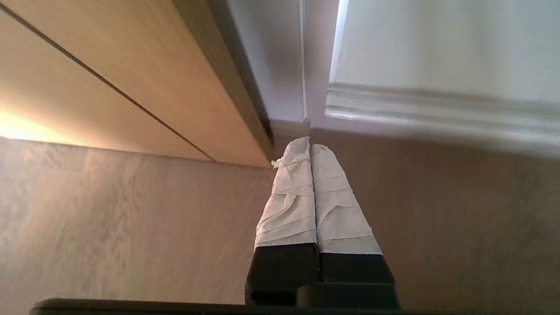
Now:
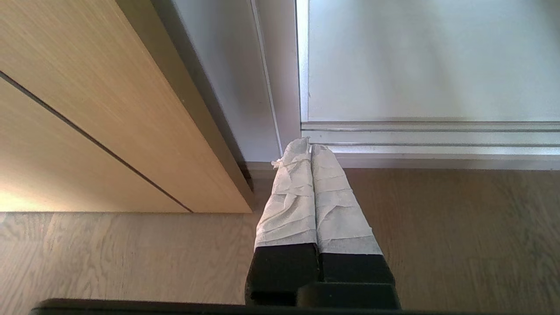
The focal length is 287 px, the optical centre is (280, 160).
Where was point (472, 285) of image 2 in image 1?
[464, 257]
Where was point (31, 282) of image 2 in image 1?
[75, 207]
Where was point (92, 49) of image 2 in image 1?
[146, 38]
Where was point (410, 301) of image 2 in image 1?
[405, 263]
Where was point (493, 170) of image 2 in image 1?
[513, 151]
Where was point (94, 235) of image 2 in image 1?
[126, 172]
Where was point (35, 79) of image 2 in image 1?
[90, 54]
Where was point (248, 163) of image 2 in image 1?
[271, 121]
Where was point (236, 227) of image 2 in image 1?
[254, 179]
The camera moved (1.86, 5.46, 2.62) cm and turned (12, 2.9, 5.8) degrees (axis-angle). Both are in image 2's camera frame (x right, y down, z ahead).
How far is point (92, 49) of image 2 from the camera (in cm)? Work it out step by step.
Match in image 1: (146, 38)
Lens distortion: small
Without the rotation = (146, 38) rotated by (-12, -2.9, -5.8) degrees = (128, 116)
Shift in y = 116 − 49 = 67 px
Pixels from centre = 116 − 160 = -44 px
Depth = (focal length × move down − pixels from centre × move ahead) / shift = (287 × 5.46 − (-44) × 2.62) / 67 = (1567.02 − (-115.28)) / 67 = 1682.3 / 67 = 25.1 cm
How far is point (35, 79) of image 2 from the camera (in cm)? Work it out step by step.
Match in image 1: (90, 54)
Lens distortion: small
Without the rotation = (90, 54) rotated by (-12, -2.9, -5.8) degrees = (71, 135)
Shift in y = 135 − 79 = 56 px
Pixels from centre = 135 − 160 = -25 px
Depth = (focal length × move down − pixels from centre × move ahead) / shift = (287 × 5.46 − (-25) × 2.62) / 56 = (1567.02 − (-65.5)) / 56 = 1632.52 / 56 = 29.2 cm
